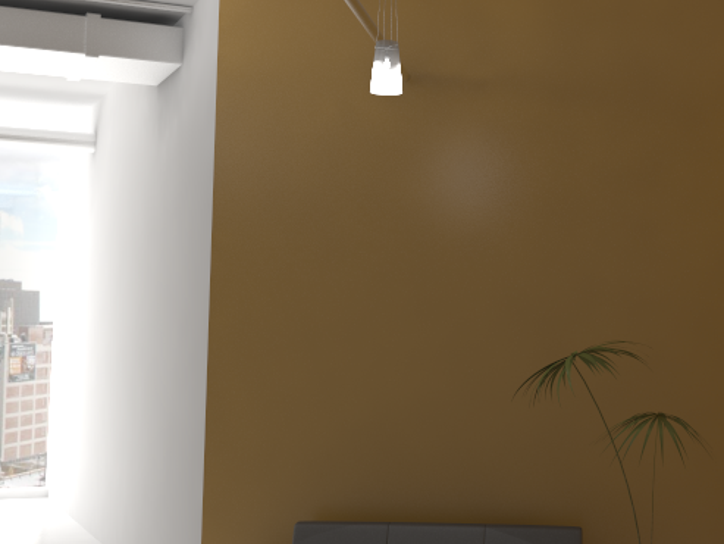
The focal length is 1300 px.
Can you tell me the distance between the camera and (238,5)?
936 centimetres

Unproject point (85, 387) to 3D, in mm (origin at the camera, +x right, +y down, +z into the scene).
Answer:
(-2895, 1211, 14293)

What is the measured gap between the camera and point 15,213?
54.9ft

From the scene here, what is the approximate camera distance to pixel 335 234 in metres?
9.14

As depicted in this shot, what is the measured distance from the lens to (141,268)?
459 inches

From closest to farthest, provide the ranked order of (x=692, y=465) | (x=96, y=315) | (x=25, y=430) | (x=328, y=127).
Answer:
(x=692, y=465), (x=328, y=127), (x=96, y=315), (x=25, y=430)

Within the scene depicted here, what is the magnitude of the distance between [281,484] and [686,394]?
112 inches

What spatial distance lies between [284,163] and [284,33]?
0.94 m

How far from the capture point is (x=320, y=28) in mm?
9243

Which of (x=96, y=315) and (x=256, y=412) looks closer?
(x=256, y=412)

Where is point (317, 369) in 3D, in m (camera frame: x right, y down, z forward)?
(-0.29, 0.67, 9.11)

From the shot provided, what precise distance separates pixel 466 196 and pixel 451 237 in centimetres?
30

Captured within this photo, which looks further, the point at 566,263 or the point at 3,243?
the point at 3,243

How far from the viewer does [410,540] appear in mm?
8539

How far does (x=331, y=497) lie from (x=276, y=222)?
1.93 metres

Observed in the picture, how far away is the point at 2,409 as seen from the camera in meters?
16.6

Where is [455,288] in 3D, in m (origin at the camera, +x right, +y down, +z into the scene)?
(0.65, 0.12, 8.98)

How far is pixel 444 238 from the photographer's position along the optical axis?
29.6 ft

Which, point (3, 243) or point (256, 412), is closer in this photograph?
point (256, 412)

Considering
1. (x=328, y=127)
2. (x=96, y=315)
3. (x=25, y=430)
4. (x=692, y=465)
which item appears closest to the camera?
(x=692, y=465)

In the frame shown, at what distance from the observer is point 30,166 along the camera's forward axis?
55.2 feet

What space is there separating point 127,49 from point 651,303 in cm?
454

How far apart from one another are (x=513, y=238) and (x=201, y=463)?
2658mm
